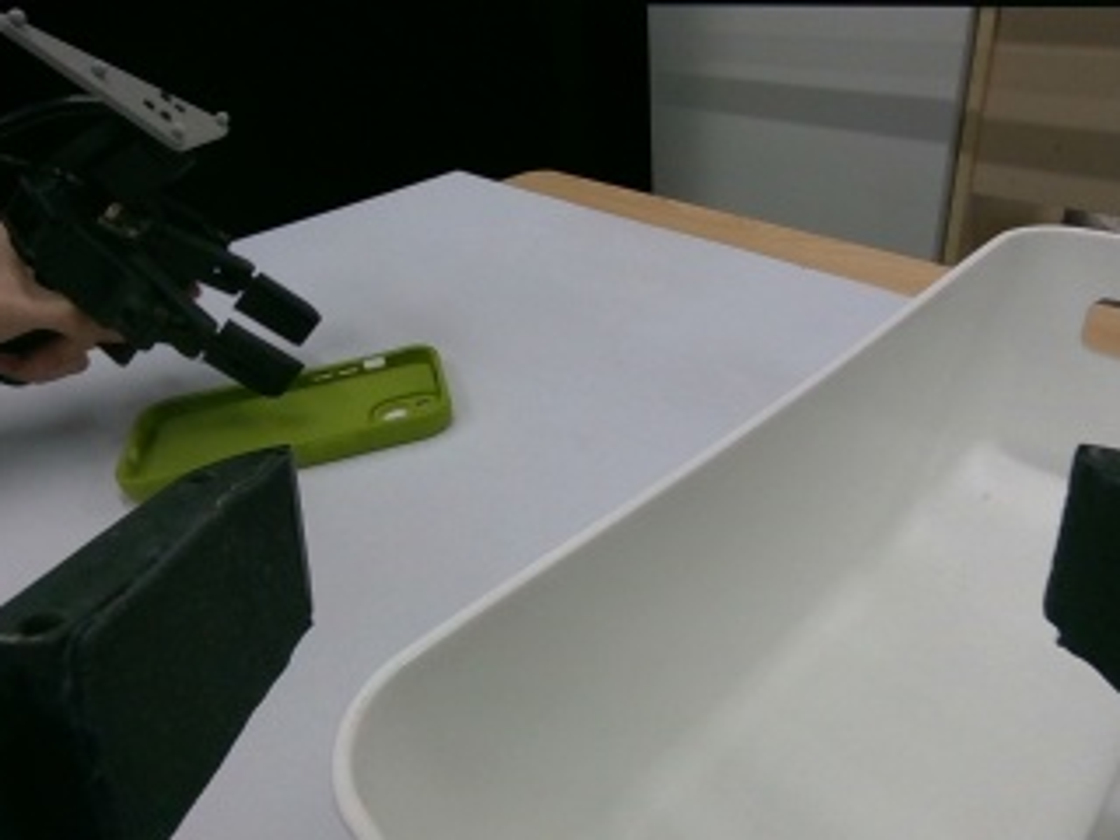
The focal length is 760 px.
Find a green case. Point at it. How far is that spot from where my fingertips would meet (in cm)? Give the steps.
Where the fingertips would meet: pixel (667, 463), depth ≈ 11.2 cm
Green case: pixel (365, 404), depth ≈ 38.6 cm
Forward = object depth − fingertip depth = 38.6 − 11.2 = 27.4 cm
Right of the fingertips ≈ -13.1 cm
Down from the fingertips ≈ -1.4 cm
Straight-line distance = √(forward² + right² + down²) = √(27.4² + (-13.1)² + (-1.4)²) = 30.4 cm
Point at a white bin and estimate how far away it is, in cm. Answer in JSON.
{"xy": [771, 666], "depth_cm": 22.9}
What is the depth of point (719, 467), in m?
0.176
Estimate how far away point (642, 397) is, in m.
0.371
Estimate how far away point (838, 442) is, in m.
0.215
